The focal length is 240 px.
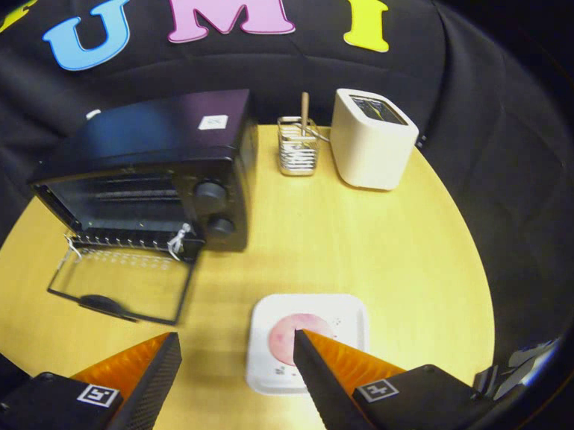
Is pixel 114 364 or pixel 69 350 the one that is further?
pixel 69 350

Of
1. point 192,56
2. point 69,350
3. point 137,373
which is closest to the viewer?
point 137,373

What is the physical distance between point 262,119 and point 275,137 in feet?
0.69

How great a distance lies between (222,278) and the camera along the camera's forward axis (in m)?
0.34

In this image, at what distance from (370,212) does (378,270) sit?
0.423ft

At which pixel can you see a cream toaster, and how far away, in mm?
(371, 141), 388 mm

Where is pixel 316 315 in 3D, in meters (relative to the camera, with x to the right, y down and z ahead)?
(0.044, 0.152, 0.302)

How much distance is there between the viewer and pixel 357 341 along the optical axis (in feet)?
0.92

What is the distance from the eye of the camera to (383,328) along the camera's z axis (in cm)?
29.4

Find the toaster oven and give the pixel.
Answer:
(157, 174)

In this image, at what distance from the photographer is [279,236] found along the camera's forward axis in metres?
0.40

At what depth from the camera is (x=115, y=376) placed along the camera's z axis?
62 millimetres

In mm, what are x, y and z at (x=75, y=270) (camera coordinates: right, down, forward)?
(-380, 110, 309)

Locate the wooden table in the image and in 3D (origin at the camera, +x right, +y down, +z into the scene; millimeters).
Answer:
(321, 255), at (55, 72, 375)

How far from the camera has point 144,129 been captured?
0.28m

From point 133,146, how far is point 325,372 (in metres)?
0.32

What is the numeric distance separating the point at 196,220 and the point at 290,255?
0.524 ft

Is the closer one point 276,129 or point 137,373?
point 137,373

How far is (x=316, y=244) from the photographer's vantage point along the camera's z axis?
1.276 feet

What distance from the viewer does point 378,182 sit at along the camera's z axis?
1.498ft
